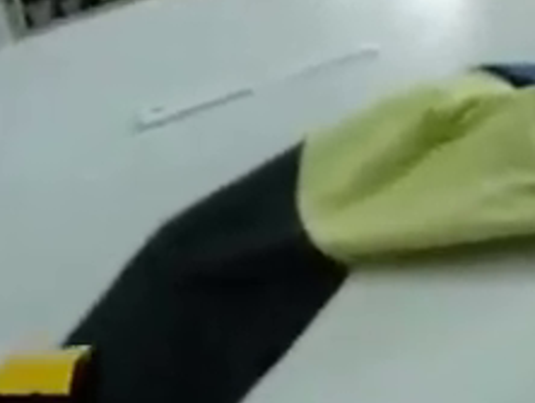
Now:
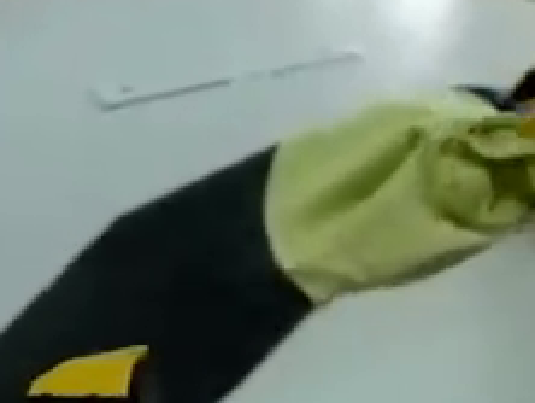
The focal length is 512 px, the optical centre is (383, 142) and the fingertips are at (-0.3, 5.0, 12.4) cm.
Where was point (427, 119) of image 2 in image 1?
[451, 100]
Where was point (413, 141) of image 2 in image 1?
[439, 122]
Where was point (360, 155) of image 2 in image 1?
[388, 141]
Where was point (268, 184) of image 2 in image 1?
[300, 178]
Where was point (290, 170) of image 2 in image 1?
[319, 162]
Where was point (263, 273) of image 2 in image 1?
[303, 261]
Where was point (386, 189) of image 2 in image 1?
[418, 169]
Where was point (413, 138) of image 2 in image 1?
[439, 120]
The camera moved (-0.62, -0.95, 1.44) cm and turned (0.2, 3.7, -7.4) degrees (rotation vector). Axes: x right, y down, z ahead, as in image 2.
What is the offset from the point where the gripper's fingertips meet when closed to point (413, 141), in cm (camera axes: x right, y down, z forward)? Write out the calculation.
In image 1: (439, 122)
Lens distortion: too large to triangulate
Estimated depth ≈ 36.4 cm
Right of the camera = (x - centre x) × depth / focal length = (413 - 383) × 36.4 / 512 = 2.1 cm
Down from the camera = (y - centre y) × depth / focal length = (141 - 142) × 36.4 / 512 = -0.1 cm
From the fingertips = (right, down, depth) - fingertips = (2.1, -0.1, 36.4) - (-0.3, 5.0, 12.4) = (2.4, -5.1, 24.0) cm
Between the fingers? no
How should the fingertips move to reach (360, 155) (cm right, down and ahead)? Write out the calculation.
In image 1: (388, 141)
Lens distortion: small
With the camera's turn undone = (388, 141) rotated by (-0.2, -3.7, 7.4) degrees = (355, 141)
Parallax in y = 141 - 155 = -14 px
Pixels from centre = 141 - 142 = -1 px
Depth = (focal length × move down - pixels from centre × move ahead) / parallax = (512 × (-0.95) - (-1) × 1.44) / (-14) = (-486.4 - (-1.44)) / (-14) = -484.96 / (-14) = 34.6 cm
Right of the camera = (x - centre x) × depth / focal length = (360 - 383) × 34.6 / 512 = -1.6 cm
Down from the camera = (y - centre y) × depth / focal length = (155 - 142) × 34.6 / 512 = 0.9 cm
From the fingertips = (right, down, depth) - fingertips = (-1.6, 0.9, 34.6) - (-0.3, 5.0, 12.4) = (-1.3, -4.1, 22.2) cm
Between the fingers? no
